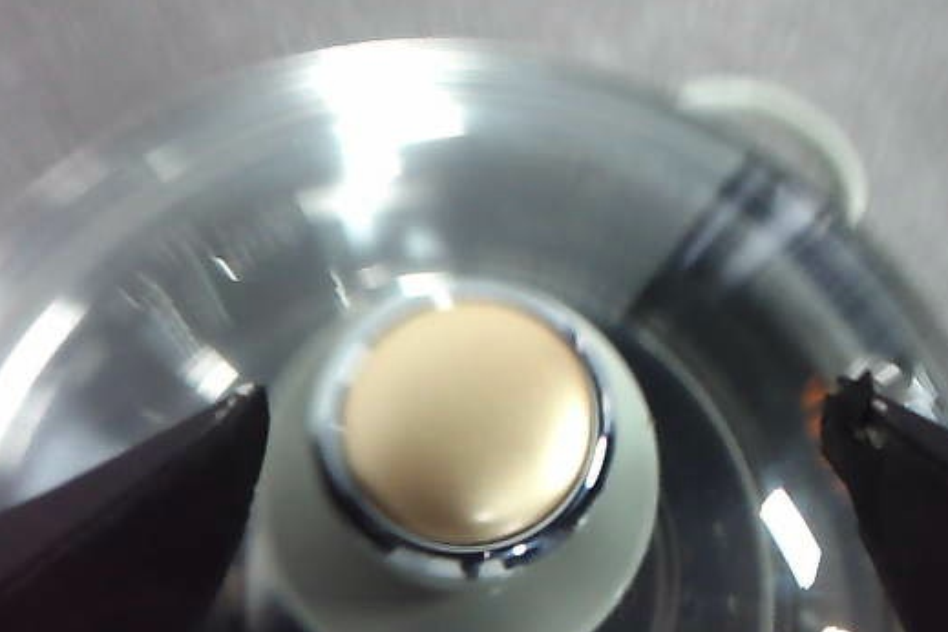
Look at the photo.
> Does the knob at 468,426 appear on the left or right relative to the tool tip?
left
